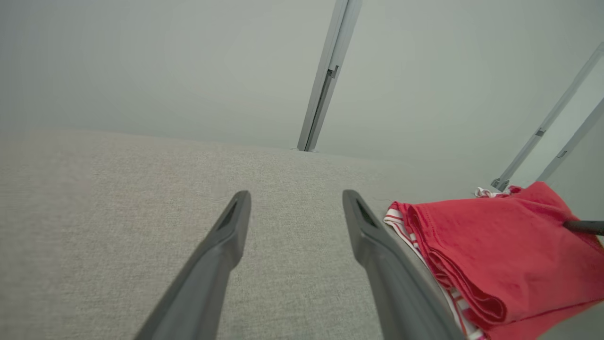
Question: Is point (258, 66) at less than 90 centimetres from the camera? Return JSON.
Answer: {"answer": true}

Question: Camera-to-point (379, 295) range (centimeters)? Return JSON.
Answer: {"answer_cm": 6.8}

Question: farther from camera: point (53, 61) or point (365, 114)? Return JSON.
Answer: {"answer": "point (365, 114)"}

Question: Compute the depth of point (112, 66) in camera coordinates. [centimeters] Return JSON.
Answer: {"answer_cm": 50.8}

